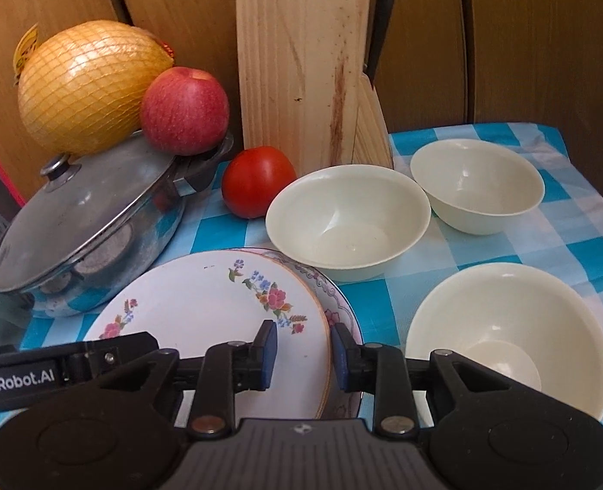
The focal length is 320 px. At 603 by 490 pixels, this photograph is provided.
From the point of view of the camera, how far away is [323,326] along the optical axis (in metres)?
0.143

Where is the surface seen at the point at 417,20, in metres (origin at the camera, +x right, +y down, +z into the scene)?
(0.128, -0.250, 0.277)

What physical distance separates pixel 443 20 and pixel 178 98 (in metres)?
0.297

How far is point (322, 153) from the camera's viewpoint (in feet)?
0.999

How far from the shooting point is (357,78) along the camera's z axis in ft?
0.804

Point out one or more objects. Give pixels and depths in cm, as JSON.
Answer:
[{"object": "flowered plate", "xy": [213, 300], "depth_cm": 19.4}]

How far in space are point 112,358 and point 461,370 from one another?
0.444 feet

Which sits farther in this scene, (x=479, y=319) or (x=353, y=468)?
(x=479, y=319)

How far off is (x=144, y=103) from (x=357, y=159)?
202 mm

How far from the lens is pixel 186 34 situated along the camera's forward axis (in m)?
0.283

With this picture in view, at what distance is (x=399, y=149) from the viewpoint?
35.1 cm

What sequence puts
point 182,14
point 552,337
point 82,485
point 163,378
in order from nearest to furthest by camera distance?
point 82,485 → point 163,378 → point 552,337 → point 182,14

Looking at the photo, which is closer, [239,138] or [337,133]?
[337,133]

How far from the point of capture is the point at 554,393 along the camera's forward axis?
124 mm

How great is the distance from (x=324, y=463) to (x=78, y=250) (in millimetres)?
222

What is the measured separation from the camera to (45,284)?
0.628ft

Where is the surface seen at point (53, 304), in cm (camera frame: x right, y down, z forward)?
(-21.0, 4.9, 21.0)

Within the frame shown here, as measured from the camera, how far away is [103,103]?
22.4cm
